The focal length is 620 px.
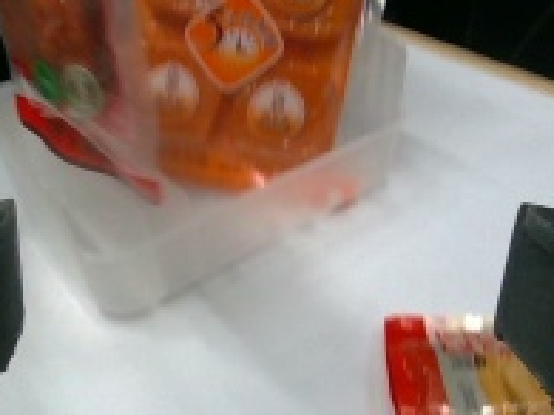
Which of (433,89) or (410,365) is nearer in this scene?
(410,365)

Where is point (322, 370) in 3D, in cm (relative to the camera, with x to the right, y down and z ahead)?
(2.1, 7.8, 29.9)

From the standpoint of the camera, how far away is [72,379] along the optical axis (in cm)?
29.4

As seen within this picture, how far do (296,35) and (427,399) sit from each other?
8.99 inches

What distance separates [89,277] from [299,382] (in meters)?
0.11

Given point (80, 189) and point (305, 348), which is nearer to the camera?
point (305, 348)

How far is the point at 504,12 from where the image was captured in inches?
60.34

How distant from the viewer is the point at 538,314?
0.09 m

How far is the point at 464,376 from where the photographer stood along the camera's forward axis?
27.3 centimetres

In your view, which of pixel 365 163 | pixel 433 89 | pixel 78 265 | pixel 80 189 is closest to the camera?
pixel 78 265

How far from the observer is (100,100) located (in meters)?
0.21

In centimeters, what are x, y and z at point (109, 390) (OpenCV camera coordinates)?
(-8.1, 8.8, 28.8)

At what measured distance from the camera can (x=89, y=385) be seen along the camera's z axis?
0.29 meters

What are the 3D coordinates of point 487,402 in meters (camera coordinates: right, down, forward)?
(0.084, 0.079, 0.263)

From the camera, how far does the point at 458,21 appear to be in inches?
62.03

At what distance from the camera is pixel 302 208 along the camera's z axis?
369mm

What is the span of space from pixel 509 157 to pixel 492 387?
217mm

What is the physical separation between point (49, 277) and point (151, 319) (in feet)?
0.25

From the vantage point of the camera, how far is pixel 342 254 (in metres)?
0.37

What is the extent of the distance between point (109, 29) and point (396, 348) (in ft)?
0.62

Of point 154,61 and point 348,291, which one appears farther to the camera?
point 154,61

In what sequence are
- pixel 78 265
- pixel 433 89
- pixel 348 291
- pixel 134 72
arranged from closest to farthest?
pixel 134 72 → pixel 78 265 → pixel 348 291 → pixel 433 89

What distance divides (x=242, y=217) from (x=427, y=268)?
0.352ft
